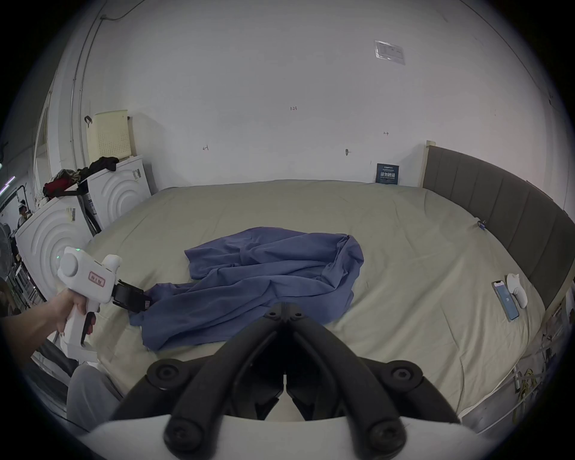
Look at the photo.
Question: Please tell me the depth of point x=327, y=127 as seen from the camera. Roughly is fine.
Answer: 37 in

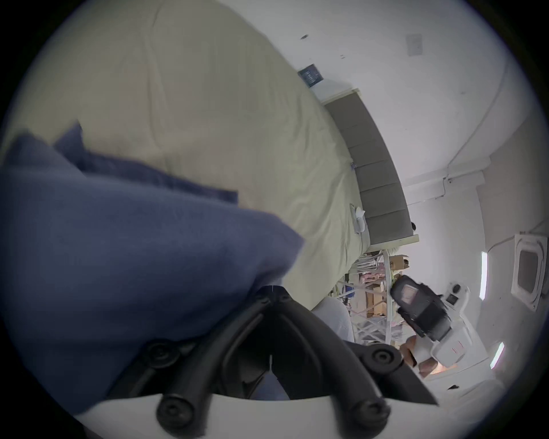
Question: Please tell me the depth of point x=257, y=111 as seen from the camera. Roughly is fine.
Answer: 8 in

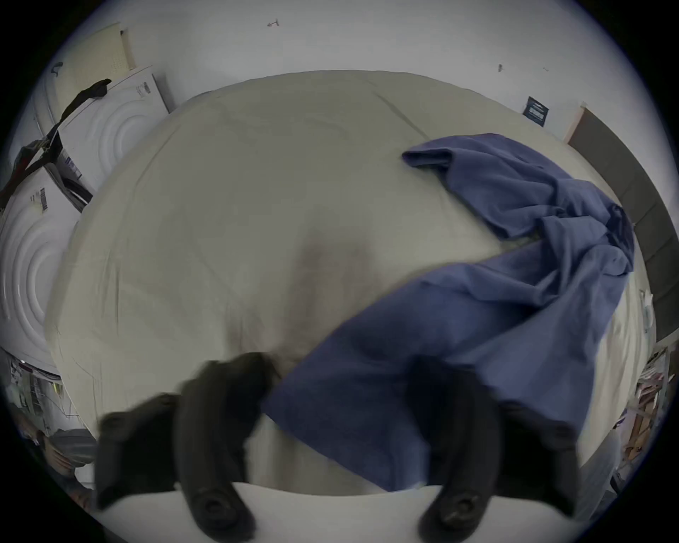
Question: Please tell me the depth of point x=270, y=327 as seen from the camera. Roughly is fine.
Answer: 4 in

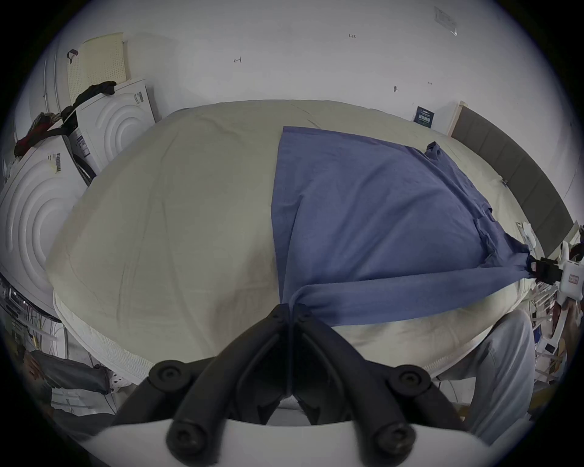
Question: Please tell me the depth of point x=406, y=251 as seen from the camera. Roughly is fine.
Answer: 8 in

